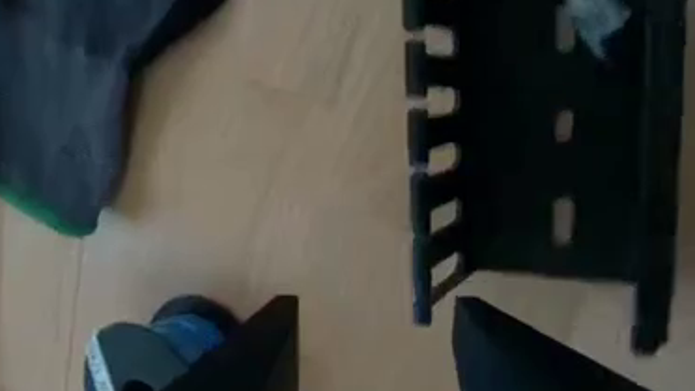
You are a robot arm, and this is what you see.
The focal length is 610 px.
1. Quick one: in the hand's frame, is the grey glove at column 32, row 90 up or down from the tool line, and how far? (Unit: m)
Up by 0.022m
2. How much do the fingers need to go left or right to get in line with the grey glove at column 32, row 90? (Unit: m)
Left by 0.125m
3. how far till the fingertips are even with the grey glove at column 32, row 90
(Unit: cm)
13.9cm
